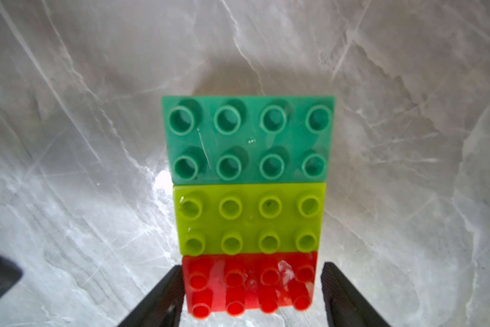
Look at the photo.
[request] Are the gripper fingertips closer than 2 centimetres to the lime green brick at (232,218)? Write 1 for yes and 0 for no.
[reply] 0
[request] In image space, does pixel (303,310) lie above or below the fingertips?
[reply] below
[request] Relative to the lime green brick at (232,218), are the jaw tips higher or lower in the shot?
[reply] lower
